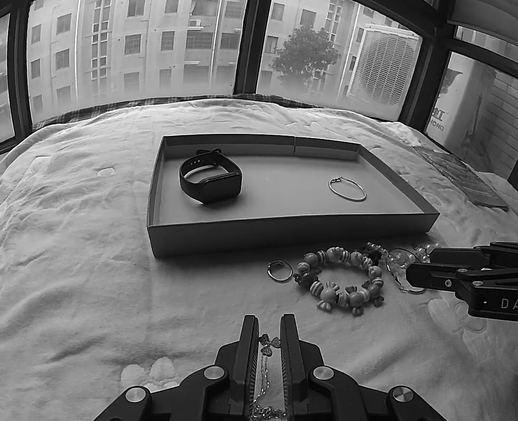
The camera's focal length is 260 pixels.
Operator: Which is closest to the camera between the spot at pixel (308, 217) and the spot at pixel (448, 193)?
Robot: spot at pixel (308, 217)
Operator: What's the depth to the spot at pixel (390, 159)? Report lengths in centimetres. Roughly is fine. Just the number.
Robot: 46
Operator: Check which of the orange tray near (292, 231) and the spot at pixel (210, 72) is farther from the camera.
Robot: spot at pixel (210, 72)
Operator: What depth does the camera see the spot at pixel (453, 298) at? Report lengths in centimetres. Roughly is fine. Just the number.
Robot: 18
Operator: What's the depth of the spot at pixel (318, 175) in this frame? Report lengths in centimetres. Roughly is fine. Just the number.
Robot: 33
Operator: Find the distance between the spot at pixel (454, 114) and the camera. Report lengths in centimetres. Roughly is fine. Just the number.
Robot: 84
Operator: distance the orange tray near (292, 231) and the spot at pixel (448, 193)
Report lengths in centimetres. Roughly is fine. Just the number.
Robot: 37
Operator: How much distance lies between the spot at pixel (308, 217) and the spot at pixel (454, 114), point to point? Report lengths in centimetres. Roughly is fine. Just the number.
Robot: 112
